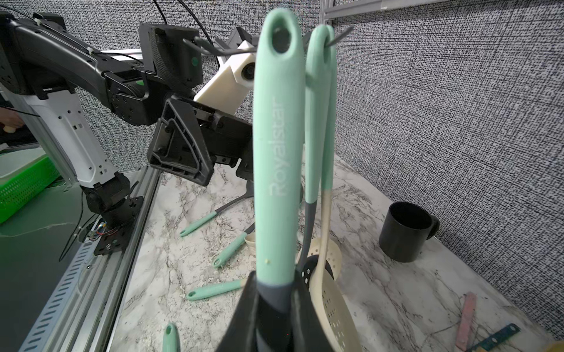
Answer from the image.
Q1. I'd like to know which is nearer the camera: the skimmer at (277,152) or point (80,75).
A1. skimmer at (277,152)

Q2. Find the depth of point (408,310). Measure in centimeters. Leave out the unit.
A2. 36.7

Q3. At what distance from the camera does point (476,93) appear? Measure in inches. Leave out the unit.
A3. 15.5

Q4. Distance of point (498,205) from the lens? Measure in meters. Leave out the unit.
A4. 0.390

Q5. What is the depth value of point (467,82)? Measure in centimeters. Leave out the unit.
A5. 40.5

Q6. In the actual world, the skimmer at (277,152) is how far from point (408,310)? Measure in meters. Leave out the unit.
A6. 0.468

